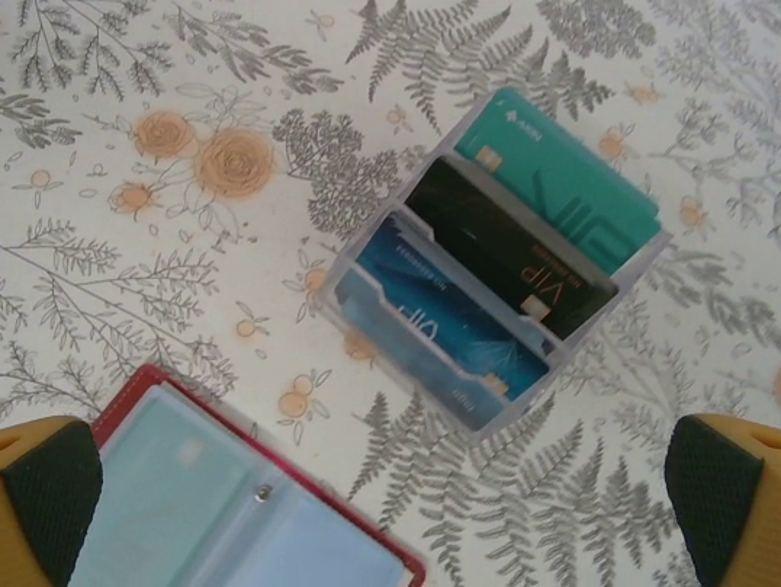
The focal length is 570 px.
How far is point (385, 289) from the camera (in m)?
0.259
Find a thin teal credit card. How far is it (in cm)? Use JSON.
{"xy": [600, 212], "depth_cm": 24.7}
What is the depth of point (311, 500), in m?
0.256
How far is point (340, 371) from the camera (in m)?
0.277
